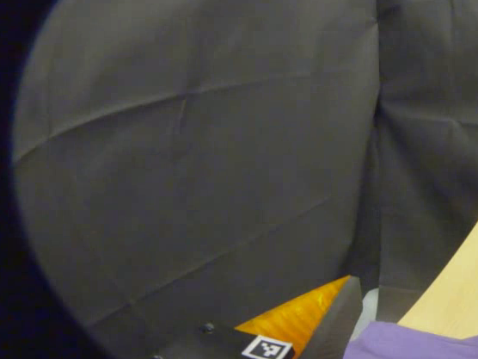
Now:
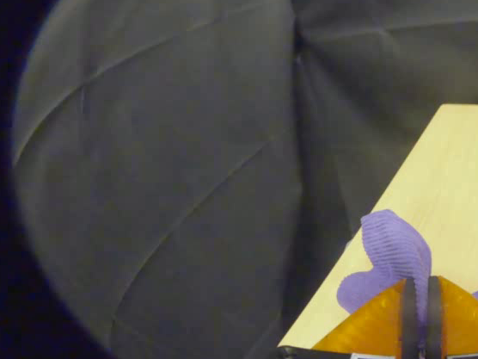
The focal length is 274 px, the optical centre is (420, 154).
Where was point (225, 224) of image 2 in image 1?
[280, 256]
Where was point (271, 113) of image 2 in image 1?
[343, 170]
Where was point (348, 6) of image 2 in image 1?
[432, 93]
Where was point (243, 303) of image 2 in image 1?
hidden
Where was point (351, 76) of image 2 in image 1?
[420, 153]
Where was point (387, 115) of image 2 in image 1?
[443, 192]
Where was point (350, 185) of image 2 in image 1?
[390, 245]
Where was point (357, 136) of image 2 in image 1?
[410, 204]
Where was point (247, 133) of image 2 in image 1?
[320, 183]
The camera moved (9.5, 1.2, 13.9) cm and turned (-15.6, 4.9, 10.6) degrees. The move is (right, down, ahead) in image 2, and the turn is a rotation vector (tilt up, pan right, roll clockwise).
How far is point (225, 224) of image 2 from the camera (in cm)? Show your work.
In image 1: (280, 256)
Lens distortion: too large to triangulate
Depth by eye ~ 54.6 cm
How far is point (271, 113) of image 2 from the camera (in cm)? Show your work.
In image 1: (343, 170)
Lens distortion: too large to triangulate
Depth by eye ~ 68.7 cm
